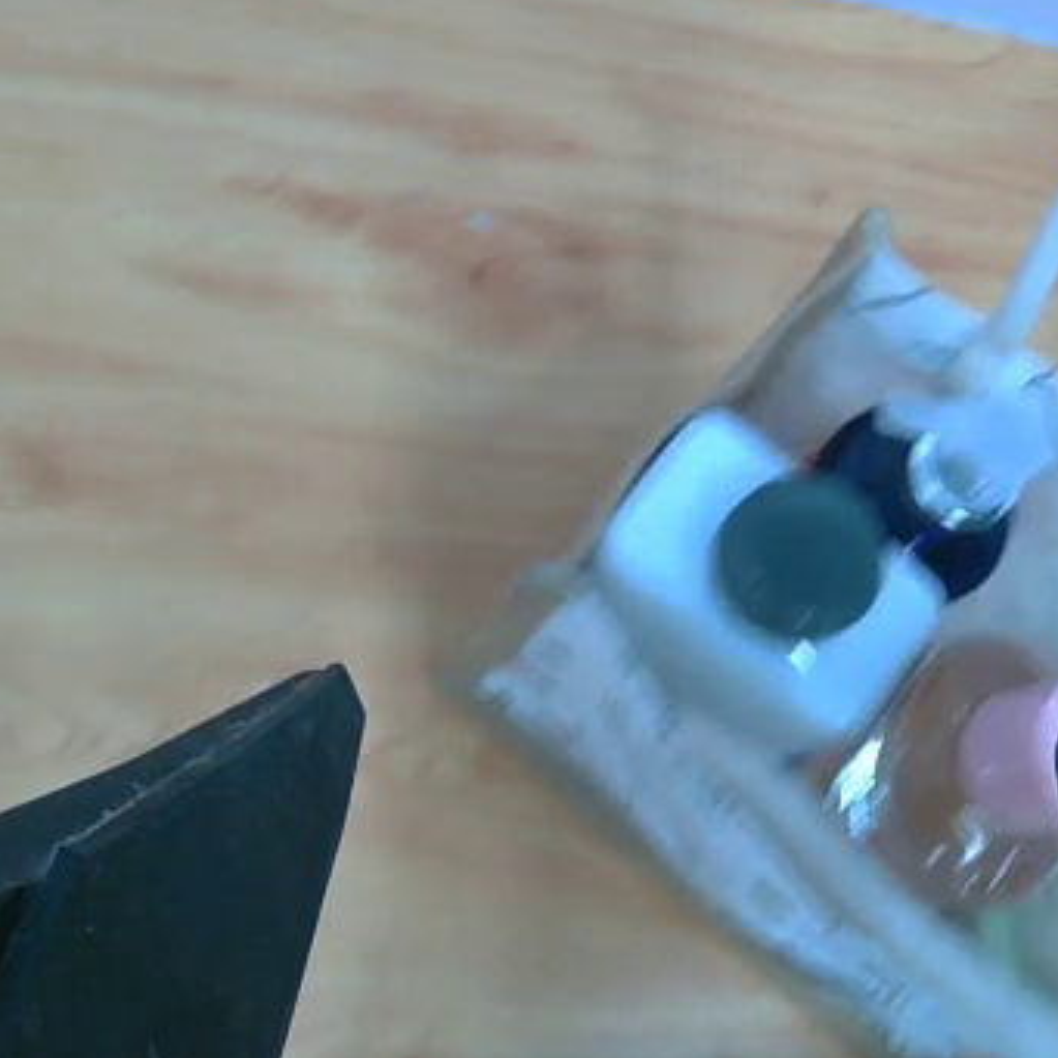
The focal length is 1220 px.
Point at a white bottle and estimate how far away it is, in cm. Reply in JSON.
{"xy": [764, 594], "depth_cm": 24.9}
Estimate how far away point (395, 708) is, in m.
0.394
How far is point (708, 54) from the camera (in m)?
0.487
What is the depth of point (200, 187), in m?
0.415
